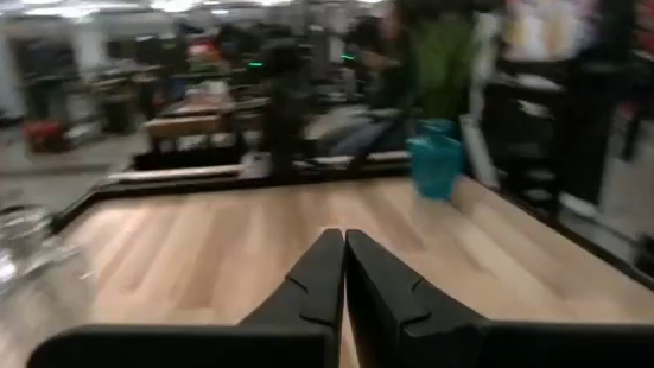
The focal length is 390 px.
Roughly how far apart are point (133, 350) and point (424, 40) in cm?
60.5

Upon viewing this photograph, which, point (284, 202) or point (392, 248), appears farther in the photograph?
point (284, 202)

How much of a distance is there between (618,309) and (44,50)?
566.2 centimetres

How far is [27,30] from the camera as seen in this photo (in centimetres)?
426.3

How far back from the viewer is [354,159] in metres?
0.790

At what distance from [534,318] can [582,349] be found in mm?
387

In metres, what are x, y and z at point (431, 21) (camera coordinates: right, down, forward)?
(0.150, -0.234, 0.559)

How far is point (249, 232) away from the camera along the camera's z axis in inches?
22.44

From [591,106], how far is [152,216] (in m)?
0.857

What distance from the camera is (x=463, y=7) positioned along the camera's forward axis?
575 millimetres

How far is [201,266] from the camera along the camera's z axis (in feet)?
1.563

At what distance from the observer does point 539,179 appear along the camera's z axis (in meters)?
0.804

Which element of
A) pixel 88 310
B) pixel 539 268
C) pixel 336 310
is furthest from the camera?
pixel 539 268

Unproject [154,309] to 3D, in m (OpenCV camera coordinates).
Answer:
(-0.181, 0.132, 0.395)

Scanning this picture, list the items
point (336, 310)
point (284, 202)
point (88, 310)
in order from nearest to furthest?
point (336, 310)
point (88, 310)
point (284, 202)

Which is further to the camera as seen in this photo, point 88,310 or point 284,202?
point 284,202

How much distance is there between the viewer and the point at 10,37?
4.241m

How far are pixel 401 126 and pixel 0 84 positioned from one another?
549.2 cm

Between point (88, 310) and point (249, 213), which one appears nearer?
point (88, 310)

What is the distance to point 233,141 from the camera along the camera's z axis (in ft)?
5.907

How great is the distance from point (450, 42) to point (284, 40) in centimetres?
24.6

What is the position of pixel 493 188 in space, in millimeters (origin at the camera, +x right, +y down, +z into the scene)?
(296, 7, 698)

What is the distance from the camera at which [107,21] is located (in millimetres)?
4375
